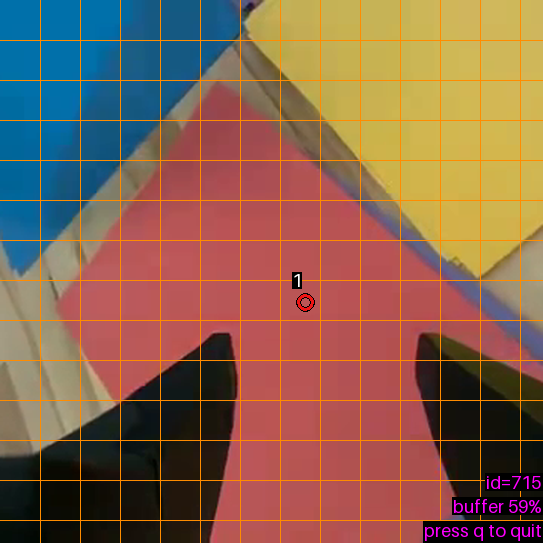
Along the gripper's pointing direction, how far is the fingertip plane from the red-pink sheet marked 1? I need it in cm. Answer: 18.5cm.
